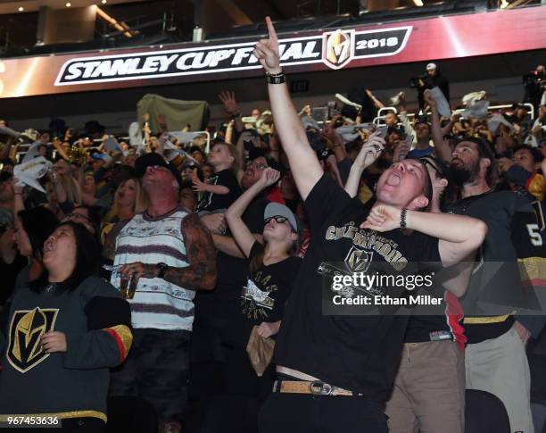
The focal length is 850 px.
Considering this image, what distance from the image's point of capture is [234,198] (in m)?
6.73

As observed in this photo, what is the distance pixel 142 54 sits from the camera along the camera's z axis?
18.8 meters

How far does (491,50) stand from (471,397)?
40.5 feet

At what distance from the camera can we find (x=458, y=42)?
16.0m

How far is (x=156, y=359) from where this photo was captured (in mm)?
5016

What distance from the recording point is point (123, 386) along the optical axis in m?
4.96

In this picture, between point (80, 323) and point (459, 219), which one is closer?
point (459, 219)

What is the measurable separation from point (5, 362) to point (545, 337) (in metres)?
3.08

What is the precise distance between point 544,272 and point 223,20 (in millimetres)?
18525

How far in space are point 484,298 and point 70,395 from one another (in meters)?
2.31

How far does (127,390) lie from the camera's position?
16.3 ft

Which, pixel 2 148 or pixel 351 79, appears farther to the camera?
pixel 351 79

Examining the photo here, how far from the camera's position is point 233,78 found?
17.8 metres

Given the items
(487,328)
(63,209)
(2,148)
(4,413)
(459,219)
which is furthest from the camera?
(2,148)

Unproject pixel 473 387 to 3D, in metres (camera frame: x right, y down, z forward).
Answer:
(1.12, 0.96, 4.76)

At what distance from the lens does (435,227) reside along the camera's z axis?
10.5ft

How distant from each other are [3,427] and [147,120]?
1131 centimetres

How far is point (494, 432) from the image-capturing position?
13.6 ft

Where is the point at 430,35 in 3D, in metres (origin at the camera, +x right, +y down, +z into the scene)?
(3.01, -3.46, 16.20)

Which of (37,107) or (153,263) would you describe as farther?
(37,107)

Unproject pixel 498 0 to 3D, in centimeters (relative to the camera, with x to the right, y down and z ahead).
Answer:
(428, -411, 1614)

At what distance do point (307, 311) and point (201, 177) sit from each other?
492 cm

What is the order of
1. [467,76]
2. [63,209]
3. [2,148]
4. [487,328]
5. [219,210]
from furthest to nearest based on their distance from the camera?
[467,76] > [2,148] > [63,209] > [219,210] > [487,328]
